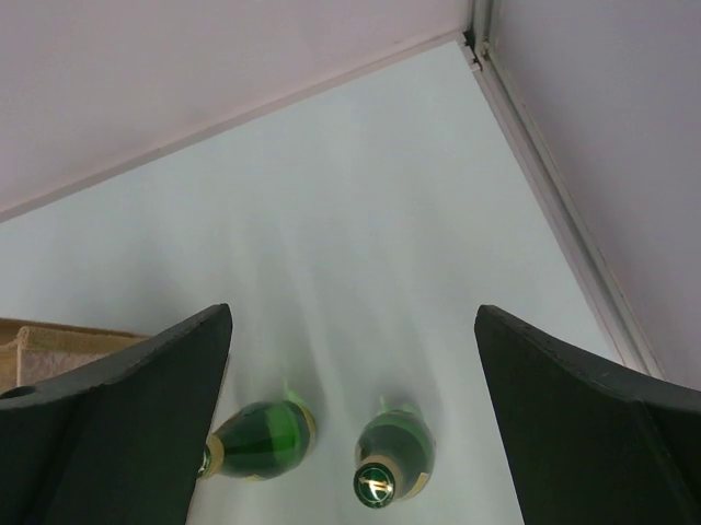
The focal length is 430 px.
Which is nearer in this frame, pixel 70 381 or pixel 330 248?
pixel 70 381

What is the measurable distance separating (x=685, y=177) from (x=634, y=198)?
64 mm

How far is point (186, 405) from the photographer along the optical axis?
0.112 m

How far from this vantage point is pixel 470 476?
0.406 meters

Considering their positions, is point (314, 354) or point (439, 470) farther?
point (314, 354)

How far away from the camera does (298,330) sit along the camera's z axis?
0.479 m

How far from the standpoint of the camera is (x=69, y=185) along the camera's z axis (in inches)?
23.81

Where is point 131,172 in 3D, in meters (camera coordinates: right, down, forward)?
(-0.312, -0.130, 0.594)

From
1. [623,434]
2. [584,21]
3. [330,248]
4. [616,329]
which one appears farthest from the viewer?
[330,248]

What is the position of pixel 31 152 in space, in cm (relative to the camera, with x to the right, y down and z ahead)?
(-40.9, -14.2, 53.5)

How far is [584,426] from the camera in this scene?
0.264 feet

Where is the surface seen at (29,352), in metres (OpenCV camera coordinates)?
(-0.186, 0.050, 0.242)

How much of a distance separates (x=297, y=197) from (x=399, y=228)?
133 millimetres

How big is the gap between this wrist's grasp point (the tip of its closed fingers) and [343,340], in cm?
32.4

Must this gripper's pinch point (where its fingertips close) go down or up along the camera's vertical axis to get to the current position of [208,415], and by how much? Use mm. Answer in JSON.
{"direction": "down", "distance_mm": 29}

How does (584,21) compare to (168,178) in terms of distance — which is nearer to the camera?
(584,21)

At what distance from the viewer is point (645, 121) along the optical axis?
354 millimetres

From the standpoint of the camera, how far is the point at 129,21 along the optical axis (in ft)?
1.389

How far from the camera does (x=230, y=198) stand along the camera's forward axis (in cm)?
54.6

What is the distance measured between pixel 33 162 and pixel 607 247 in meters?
0.701

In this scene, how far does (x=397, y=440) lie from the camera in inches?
12.47

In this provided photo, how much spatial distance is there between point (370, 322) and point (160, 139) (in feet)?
1.262

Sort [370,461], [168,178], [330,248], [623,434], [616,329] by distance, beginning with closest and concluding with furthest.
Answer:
[623,434]
[370,461]
[616,329]
[330,248]
[168,178]

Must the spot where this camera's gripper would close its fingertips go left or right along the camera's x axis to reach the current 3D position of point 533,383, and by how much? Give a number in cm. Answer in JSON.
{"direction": "right", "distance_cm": 4.4}

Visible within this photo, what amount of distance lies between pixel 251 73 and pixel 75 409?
1.745ft

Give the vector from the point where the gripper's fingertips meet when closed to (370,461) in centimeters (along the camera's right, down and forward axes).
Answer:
(1.1, 10.2, 10.9)

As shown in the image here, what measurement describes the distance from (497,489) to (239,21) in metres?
0.544
